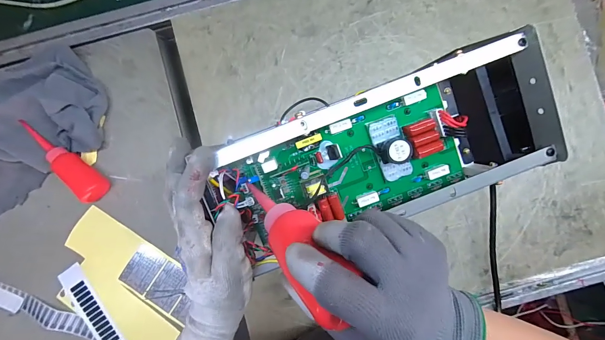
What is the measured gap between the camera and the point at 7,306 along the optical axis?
0.502 meters

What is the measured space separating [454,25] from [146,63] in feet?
1.841

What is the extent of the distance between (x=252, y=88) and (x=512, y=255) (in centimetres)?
53.8

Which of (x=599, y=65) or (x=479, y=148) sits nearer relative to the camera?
(x=479, y=148)

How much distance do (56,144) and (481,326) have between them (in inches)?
24.90

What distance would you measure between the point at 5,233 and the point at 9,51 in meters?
0.333

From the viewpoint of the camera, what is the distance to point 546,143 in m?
0.286

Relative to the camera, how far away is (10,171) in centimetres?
51.8

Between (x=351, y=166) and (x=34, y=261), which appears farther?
(x=34, y=261)

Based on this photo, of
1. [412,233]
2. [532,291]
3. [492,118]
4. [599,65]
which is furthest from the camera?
[599,65]

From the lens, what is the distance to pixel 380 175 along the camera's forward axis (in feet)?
1.032

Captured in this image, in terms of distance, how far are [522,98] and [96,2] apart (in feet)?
2.288

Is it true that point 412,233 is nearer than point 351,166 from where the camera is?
Yes

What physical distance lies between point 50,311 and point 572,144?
3.082ft

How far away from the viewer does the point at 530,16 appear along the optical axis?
20.68 inches

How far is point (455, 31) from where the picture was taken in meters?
0.527

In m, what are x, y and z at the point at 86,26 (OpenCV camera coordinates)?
(-0.400, -0.265, 0.545)

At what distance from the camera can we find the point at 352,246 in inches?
6.18

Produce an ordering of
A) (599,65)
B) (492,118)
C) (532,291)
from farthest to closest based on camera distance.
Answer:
(599,65), (532,291), (492,118)

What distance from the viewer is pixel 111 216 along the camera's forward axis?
1.703 feet

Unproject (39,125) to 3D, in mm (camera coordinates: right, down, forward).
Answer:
(-439, -75, 491)

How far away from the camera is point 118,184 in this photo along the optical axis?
20.40 inches

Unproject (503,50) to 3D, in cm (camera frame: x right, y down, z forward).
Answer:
(18.2, -10.9, 26.7)
